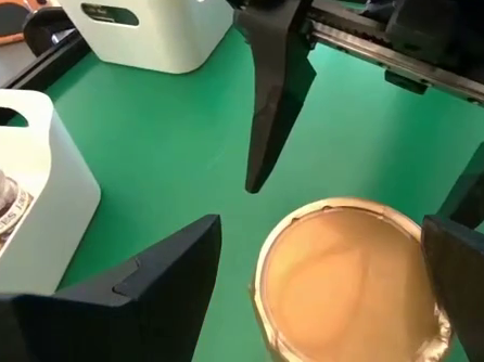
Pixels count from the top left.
How far off is the white tray at pixel column 61, row 183 from whoever took this picture?
=> 208 mm.
What is the fingertip distance to the tan-lidded jar at pixel column 347, row 309?
=> 25 mm.
What's the horizontal offset of the white tray at pixel column 61, row 183 from the tool tip in this view?
=> 141 mm to the left.
